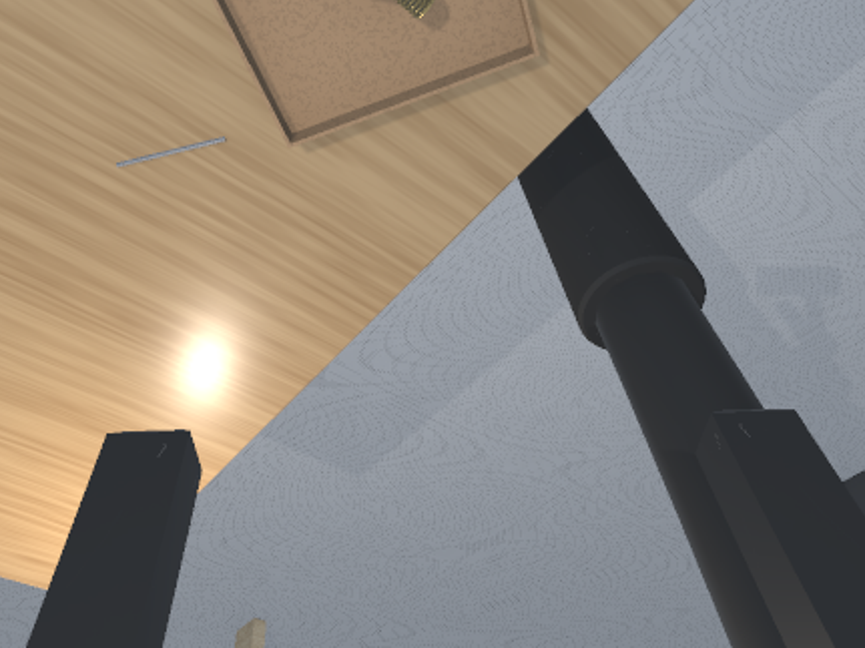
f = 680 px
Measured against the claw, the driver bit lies left.
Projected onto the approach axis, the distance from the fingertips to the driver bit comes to 294 millimetres.
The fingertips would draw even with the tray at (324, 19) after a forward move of 296 millimetres.
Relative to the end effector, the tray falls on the left.
